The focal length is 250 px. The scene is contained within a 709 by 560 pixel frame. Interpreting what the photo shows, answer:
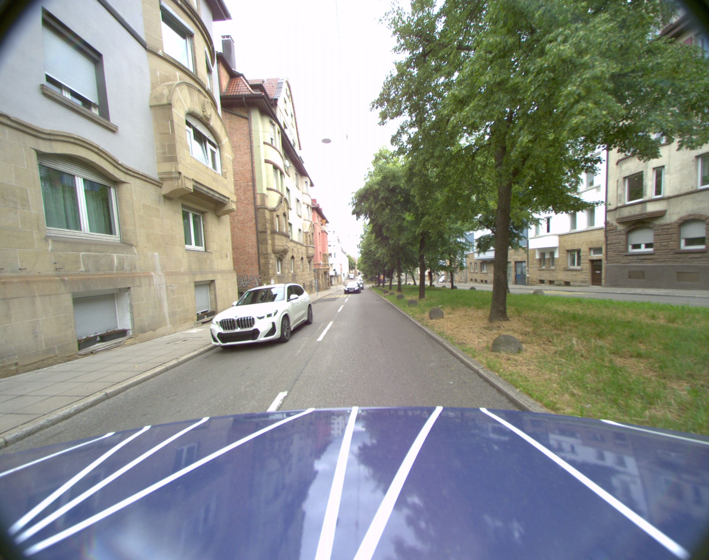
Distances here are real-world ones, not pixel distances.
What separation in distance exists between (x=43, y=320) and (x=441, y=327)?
9624 mm

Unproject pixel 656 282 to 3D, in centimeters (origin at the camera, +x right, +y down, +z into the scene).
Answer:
(1864, -3, 1544)

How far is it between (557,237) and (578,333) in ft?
73.2

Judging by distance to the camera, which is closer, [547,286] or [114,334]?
[114,334]

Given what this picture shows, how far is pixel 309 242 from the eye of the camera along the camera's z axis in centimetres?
3067

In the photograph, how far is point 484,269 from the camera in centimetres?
3793

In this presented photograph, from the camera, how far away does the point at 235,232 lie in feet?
57.9

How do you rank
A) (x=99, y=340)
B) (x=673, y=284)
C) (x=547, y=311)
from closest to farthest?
(x=99, y=340), (x=547, y=311), (x=673, y=284)

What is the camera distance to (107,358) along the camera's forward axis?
6.19 m

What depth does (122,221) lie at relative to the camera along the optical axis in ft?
23.2

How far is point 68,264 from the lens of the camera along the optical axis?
18.4 ft

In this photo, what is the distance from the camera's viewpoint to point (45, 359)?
5068 mm

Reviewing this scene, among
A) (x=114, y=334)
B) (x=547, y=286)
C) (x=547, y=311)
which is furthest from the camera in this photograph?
(x=547, y=286)

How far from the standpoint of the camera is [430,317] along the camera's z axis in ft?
32.5

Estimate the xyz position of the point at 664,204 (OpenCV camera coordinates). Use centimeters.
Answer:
(1846, -465, 1488)

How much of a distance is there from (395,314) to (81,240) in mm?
10769

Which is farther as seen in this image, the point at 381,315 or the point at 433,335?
the point at 381,315

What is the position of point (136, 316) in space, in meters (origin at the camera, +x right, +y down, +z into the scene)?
(-6.32, 0.97, 7.19)

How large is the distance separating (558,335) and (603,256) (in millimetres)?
19695

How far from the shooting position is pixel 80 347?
5945mm

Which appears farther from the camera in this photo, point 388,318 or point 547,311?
point 388,318

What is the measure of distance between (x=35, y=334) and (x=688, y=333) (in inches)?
516

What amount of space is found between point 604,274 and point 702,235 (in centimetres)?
567
